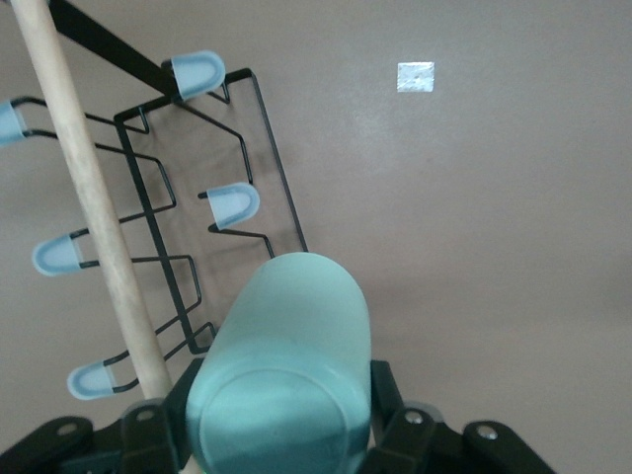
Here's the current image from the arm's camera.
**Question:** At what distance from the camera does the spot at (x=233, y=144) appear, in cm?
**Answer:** 34.1 centimeters

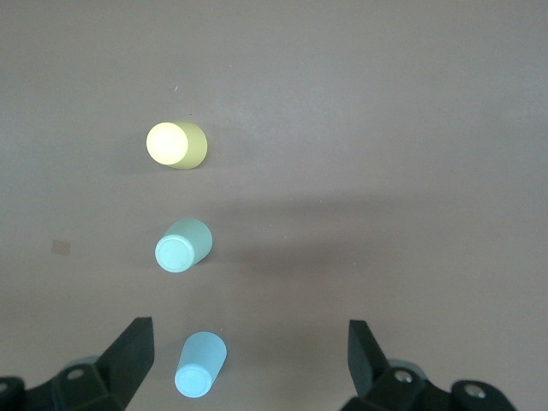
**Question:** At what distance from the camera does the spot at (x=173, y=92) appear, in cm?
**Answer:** 51.5 centimeters

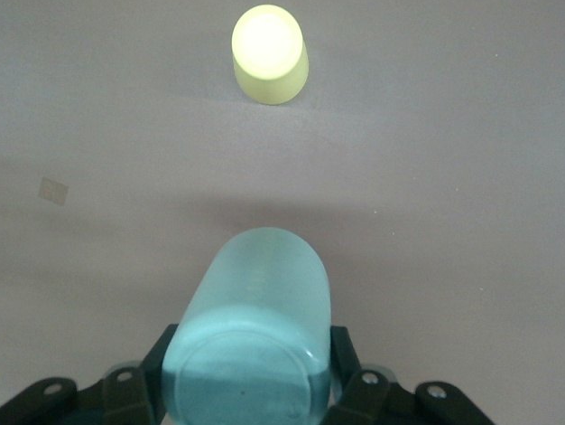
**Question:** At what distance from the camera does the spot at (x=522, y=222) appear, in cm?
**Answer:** 38.0 centimeters

